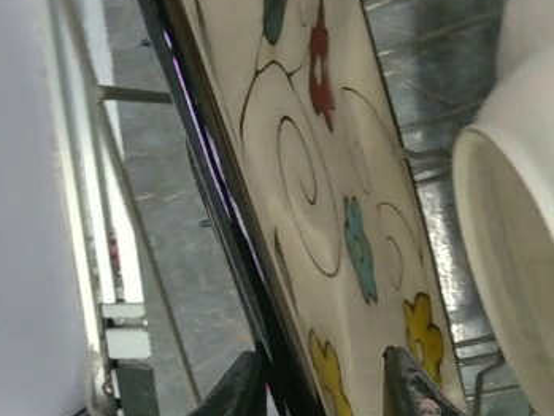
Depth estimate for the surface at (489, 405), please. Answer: Approx. 37.0 centimeters
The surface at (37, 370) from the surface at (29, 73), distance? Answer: Approx. 20.4 centimeters
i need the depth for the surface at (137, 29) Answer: Approx. 43.0 centimeters
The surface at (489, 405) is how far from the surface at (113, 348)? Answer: Approx. 26.6 centimeters
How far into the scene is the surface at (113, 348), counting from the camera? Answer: Approx. 49.3 centimeters
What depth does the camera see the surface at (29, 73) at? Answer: Approx. 49.5 centimeters
